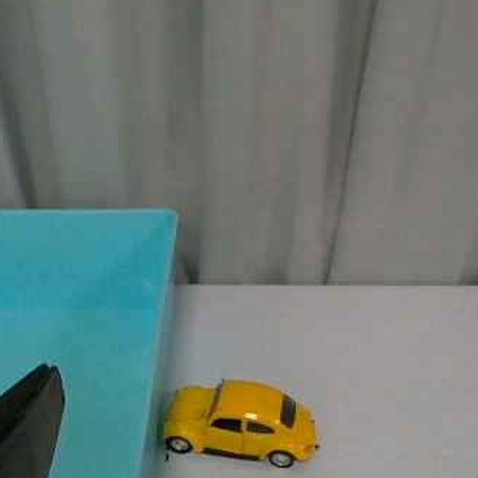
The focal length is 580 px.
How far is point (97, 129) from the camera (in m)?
0.465
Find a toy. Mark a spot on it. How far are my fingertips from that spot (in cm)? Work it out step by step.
Where the fingertips would meet: pixel (283, 369), depth ≈ 10.2 cm
Toy: pixel (239, 419), depth ≈ 37.9 cm
Ahead = object depth - fingertip depth = 37.9 - 10.2 = 27.7 cm
Right of the fingertips ≈ -0.5 cm
Down from the fingertips ≈ 9.1 cm
Distance = √(ahead² + right² + down²) = √(27.7² + (-0.5)² + 9.1²) = 29.2 cm
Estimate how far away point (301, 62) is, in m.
0.436
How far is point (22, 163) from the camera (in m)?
0.495
